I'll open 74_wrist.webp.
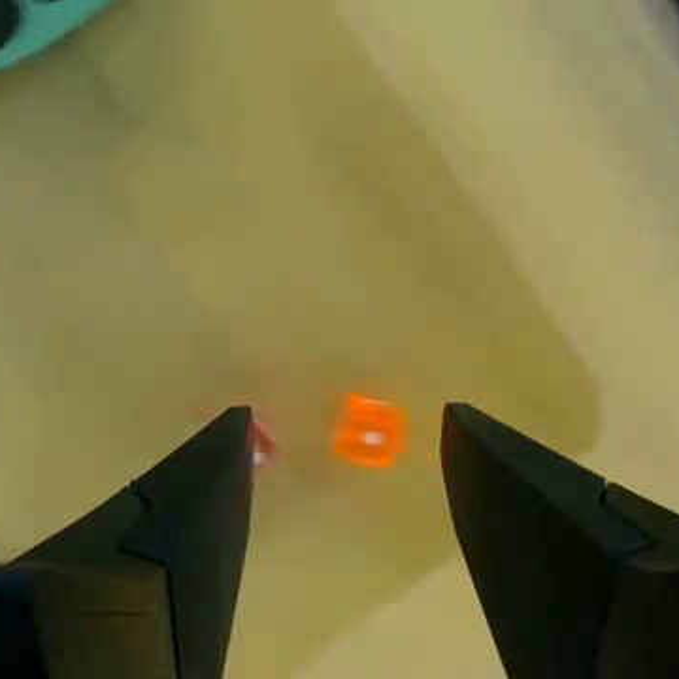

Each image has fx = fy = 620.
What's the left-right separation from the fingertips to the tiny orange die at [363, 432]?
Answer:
Right by 0.5 centimetres
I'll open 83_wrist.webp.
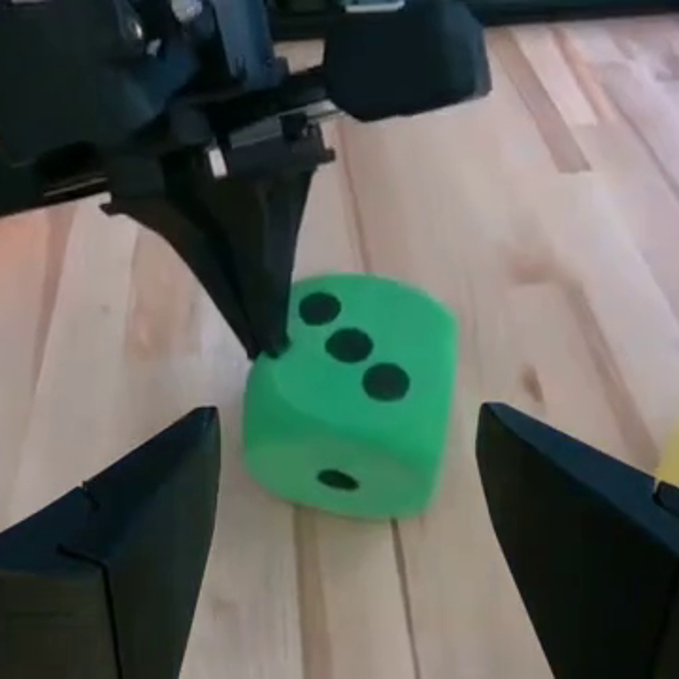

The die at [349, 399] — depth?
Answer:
22.3 centimetres
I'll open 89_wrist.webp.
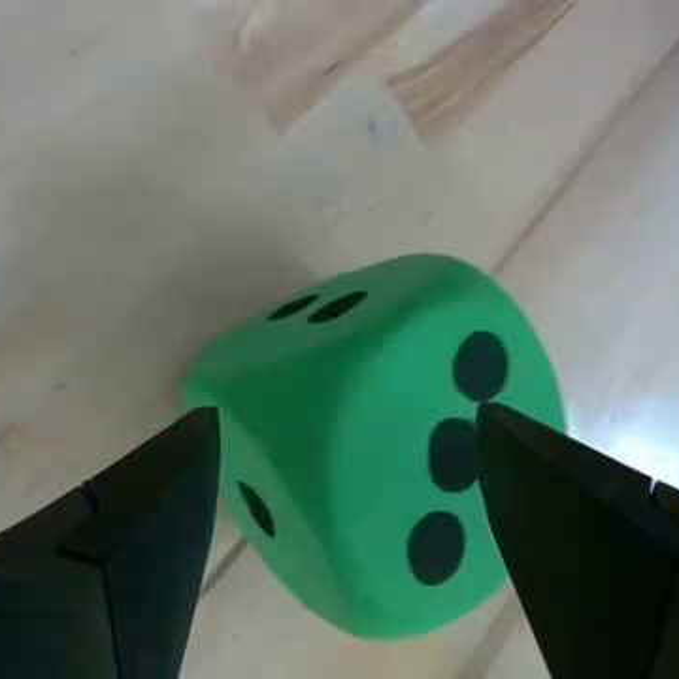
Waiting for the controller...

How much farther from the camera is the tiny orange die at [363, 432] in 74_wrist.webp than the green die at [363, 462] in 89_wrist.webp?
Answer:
2.8 centimetres
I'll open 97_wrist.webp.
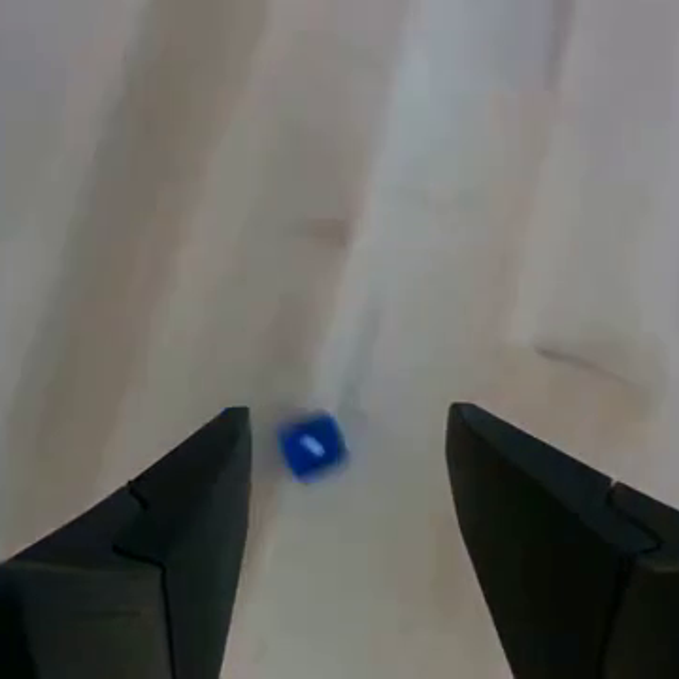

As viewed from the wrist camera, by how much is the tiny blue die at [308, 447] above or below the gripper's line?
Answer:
Down by 2.0 centimetres
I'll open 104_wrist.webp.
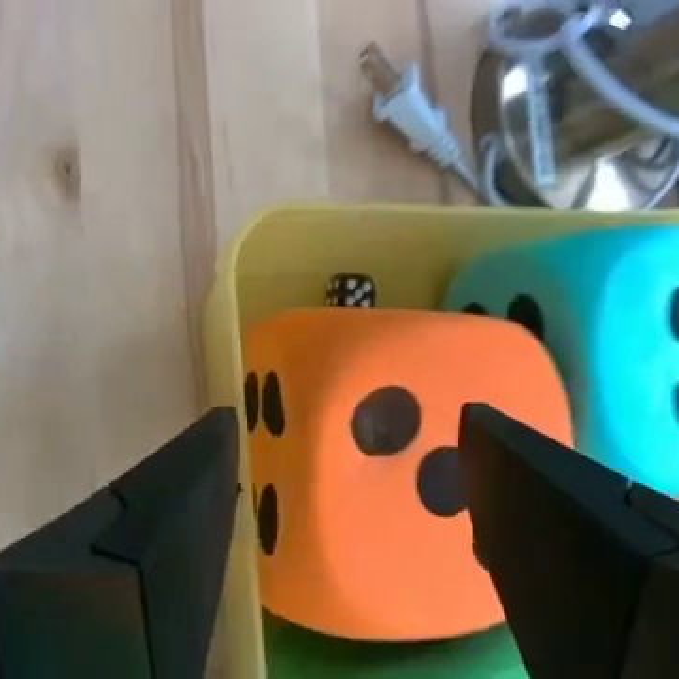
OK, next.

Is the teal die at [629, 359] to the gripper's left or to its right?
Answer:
Right
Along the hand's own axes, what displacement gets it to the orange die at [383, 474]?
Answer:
Right by 0.8 centimetres / down by 2.6 centimetres / forward by 3.0 centimetres
